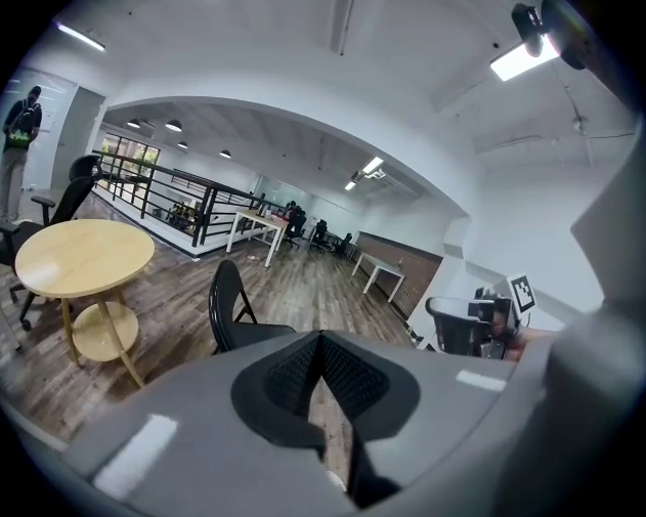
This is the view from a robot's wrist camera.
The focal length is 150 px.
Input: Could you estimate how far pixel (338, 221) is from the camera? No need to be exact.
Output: 6.1 meters
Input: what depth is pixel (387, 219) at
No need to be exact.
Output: 5.0 meters
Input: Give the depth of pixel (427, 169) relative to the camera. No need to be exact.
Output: 1.6 meters
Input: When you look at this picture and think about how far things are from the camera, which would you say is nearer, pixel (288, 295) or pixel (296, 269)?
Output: pixel (288, 295)
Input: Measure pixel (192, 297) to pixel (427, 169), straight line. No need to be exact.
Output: 3.0 meters
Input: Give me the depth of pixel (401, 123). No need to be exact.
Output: 1.5 meters
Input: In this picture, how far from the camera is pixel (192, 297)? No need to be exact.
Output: 1.1 meters
